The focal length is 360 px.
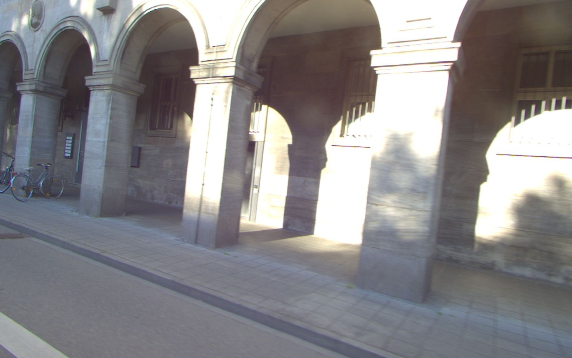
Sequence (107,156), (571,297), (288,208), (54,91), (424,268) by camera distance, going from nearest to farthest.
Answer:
(424,268) < (571,297) < (107,156) < (288,208) < (54,91)

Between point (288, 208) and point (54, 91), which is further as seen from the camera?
point (54, 91)

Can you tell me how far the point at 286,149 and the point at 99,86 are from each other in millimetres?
4895

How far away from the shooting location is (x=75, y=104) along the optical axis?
15.4 metres

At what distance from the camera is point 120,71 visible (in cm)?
864

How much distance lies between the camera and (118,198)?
29.0 ft

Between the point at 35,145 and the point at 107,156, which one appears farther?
the point at 35,145

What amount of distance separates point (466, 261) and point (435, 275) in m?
1.70

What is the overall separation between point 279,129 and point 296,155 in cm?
90

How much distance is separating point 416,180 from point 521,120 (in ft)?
13.8

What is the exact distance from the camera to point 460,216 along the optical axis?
7.79m

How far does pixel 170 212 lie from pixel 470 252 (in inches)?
309

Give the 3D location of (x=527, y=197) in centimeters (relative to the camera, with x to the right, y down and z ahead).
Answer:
(471, 34, 722)

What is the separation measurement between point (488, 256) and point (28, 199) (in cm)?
1143

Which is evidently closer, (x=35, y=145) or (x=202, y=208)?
(x=202, y=208)

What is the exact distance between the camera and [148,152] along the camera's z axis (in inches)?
507

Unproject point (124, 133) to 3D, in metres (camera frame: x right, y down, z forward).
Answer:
(-3.99, -1.09, 8.82)

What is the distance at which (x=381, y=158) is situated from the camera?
5.23 meters

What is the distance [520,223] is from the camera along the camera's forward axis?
7246 mm

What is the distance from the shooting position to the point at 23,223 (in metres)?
7.08

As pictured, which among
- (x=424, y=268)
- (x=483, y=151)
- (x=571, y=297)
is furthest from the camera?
(x=483, y=151)

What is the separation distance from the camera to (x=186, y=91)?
474 inches

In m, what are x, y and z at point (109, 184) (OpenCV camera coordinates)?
(-4.26, 0.13, 8.62)
